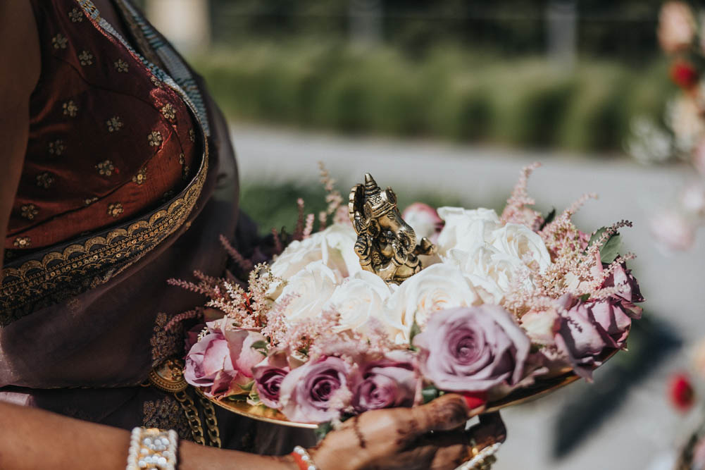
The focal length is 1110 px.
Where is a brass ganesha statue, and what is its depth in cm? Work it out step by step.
Position in the image: (384, 233)
Opposite edges: (359, 184), (407, 277)
Span in pixels = sqrt((407 - 359)^2 + (277 - 184)^2) = 105 px
Real span: about 7.8 cm
Depth = focal length * real span / span in pixels = 1110 * 7.8 / 105 = 82.5 cm
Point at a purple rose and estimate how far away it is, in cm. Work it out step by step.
Position in the image: (473, 349)
Opposite edges: (420, 349), (529, 347)
Span in pixels = sqrt((529 - 420)^2 + (349 - 347)^2) = 109 px
Real span: about 7.1 cm
Depth = focal length * real span / span in pixels = 1110 * 7.1 / 109 = 72.3 cm
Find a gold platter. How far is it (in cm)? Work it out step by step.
Position in the image: (492, 406)
Opposite edges: (201, 394), (616, 352)
Span in pixels = sqrt((616 - 201)^2 + (394 - 352)^2) = 417 px
Real span: about 28.0 cm
Depth = focal length * real span / span in pixels = 1110 * 28.0 / 417 = 74.5 cm
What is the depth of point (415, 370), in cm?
73.0
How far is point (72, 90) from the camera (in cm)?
75.0
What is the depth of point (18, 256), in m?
0.774
